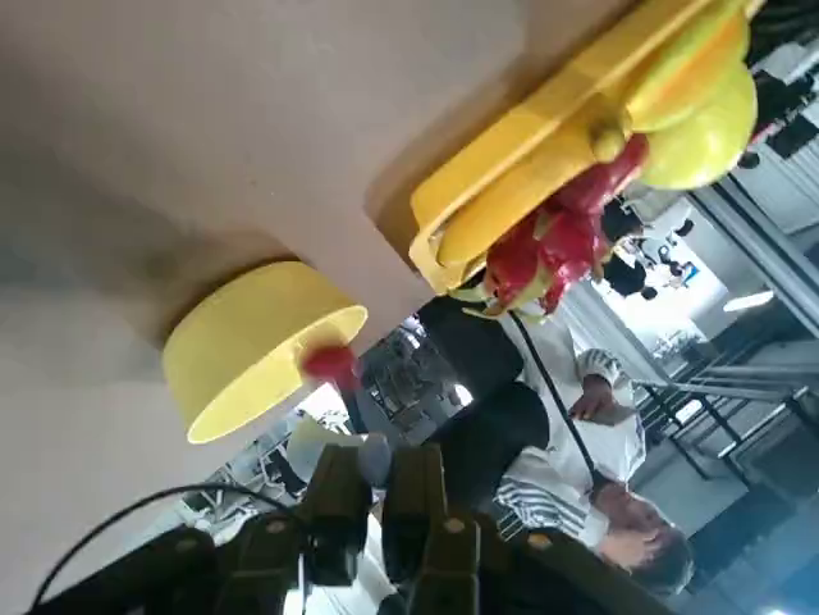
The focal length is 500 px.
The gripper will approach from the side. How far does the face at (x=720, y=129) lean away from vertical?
45°
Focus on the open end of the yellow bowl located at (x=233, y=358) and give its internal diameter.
108 millimeters
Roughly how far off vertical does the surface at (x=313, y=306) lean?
17°
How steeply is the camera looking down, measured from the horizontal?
10°
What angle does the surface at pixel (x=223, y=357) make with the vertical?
16°
